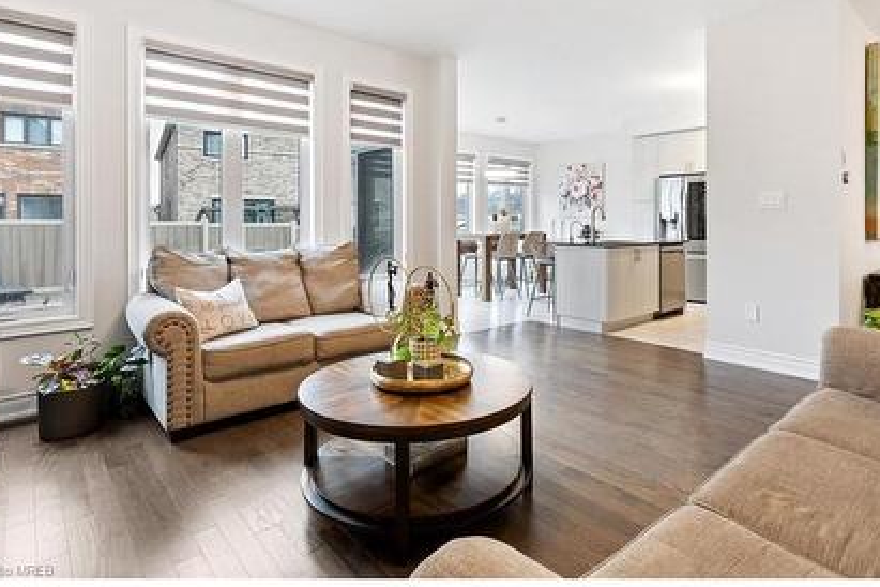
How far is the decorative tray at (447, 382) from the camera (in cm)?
189.6
